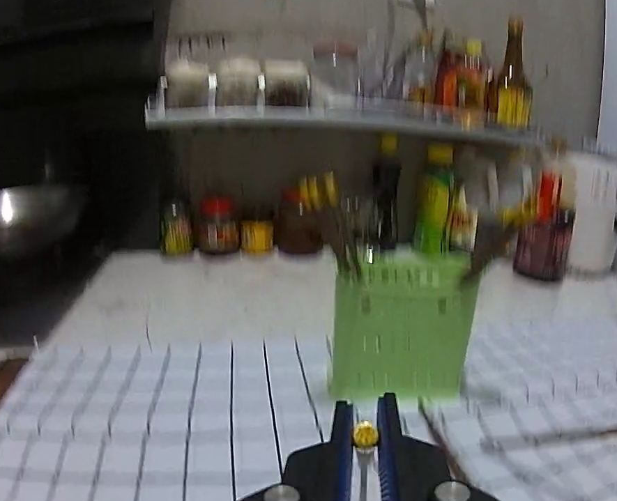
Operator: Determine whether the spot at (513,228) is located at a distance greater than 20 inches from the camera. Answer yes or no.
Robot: no
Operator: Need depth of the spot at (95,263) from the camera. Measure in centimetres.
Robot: Maybe 80.0 centimetres.
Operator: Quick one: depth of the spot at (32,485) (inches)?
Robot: Roughly 10.4 inches.
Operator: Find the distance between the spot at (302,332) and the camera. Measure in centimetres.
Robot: The depth is 56.1 centimetres.
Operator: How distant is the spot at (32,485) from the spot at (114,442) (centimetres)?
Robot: My estimate is 9.1 centimetres.
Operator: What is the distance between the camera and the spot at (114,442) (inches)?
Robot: The camera is 12.9 inches from the spot at (114,442).
